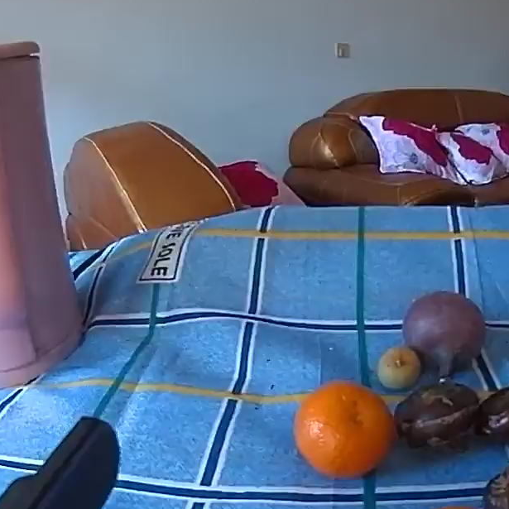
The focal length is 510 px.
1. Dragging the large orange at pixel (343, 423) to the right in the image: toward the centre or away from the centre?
away from the centre
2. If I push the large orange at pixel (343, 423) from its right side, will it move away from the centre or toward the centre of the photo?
toward the centre
